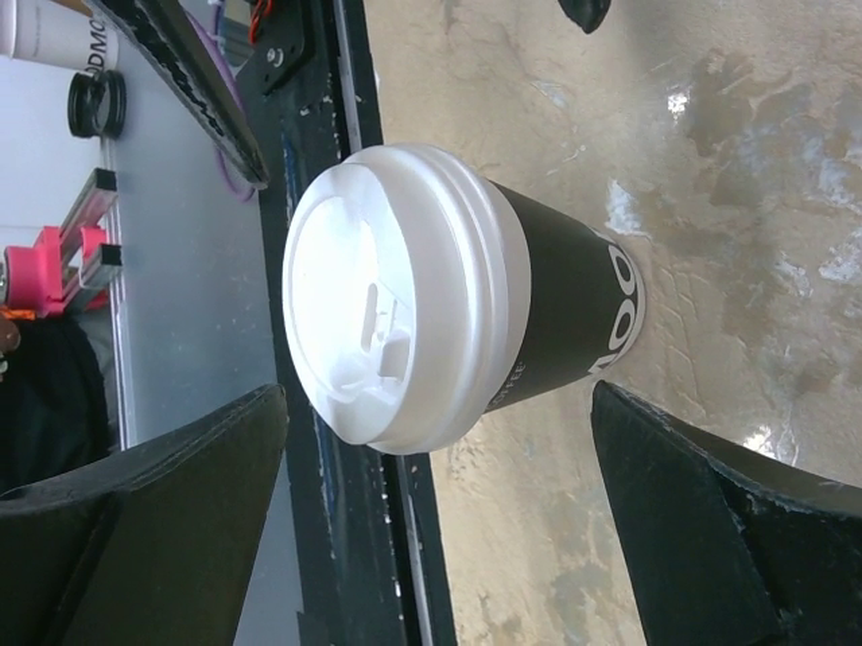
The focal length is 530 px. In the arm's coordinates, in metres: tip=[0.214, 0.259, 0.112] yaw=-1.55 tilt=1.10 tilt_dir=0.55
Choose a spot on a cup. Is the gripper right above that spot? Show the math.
Cup: pixel (447, 299)
Going straight down, the gripper lands at: (436, 394)
Error right in the picture: about 0.021 m
Error up in the picture: about 0.026 m
Picture right, in the arm's axes = (cos(yaw), sin(yaw)) = (cos(-1.55), sin(-1.55)) = (0.021, -1.000)
Picture up, in the arm's axes = (-sin(yaw), cos(yaw)) = (1.000, 0.021)
Move = error right * picture right + error up * picture up = 0.021 * (0.021, -1.000) + 0.026 * (1.000, 0.021) = (0.026, -0.020) m
New position = tip + move = (0.214, 0.259) + (0.026, -0.020) = (0.240, 0.239) m
Distance to move = sqrt(0.026^2 + (-0.020)^2) = 0.033 m
Lined up (within 0.02 m)? 0.033 >= 0.02, so no
